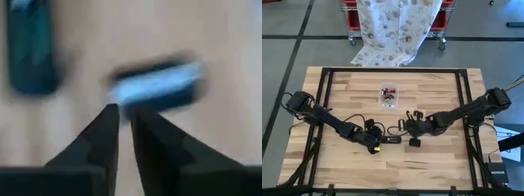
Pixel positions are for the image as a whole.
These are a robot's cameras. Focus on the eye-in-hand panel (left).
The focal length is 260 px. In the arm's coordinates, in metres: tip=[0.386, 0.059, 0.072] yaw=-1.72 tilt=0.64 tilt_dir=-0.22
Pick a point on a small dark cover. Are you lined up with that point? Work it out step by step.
Small dark cover: at (155, 85)
Where the gripper would land if it went straight down: (112, 129)
Error right in the picture ≈ 0.032 m
Error up in the picture ≈ 0.034 m
Picture right, in the arm's axes = (cos(yaw), sin(yaw)) = (cos(-1.72), sin(-1.72)) = (-0.149, -0.989)
Picture up, in the arm's axes = (-sin(yaw), cos(yaw)) = (0.989, -0.149)
Move = error right × picture right + error up × picture up = 0.032 × (-0.149, -0.989) + 0.034 × (0.989, -0.149) = (0.029, -0.037) m
Target = tip + move = (0.386, 0.059) + (0.029, -0.037) = (0.415, 0.022) m
Length of the move = √(0.029² + (-0.037)²) = 0.047 m
Lined up (within 0.02 m)? 0.047 ≥ 0.02, so no
